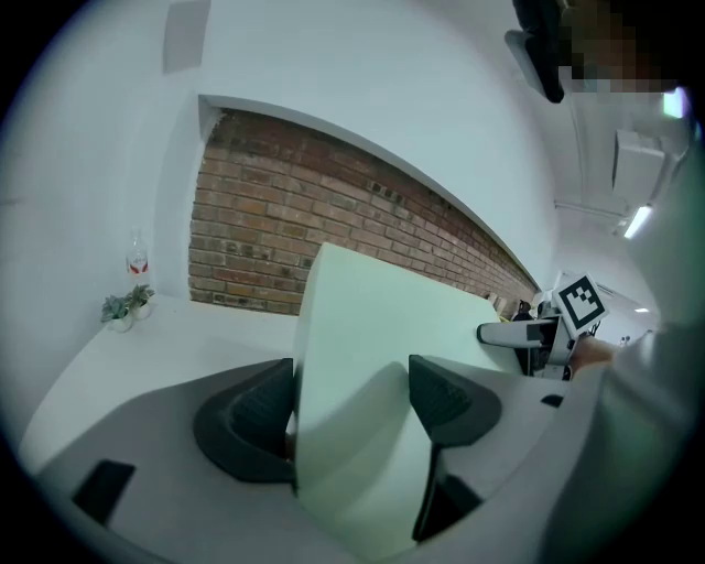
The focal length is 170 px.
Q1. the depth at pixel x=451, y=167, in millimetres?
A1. 640 millimetres

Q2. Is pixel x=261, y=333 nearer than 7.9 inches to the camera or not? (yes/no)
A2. no

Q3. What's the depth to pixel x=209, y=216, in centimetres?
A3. 51.0 centimetres

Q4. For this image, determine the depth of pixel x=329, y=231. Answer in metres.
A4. 0.710 metres

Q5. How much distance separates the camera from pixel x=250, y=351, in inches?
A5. 14.2 inches

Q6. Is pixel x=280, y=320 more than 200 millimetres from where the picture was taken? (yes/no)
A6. yes

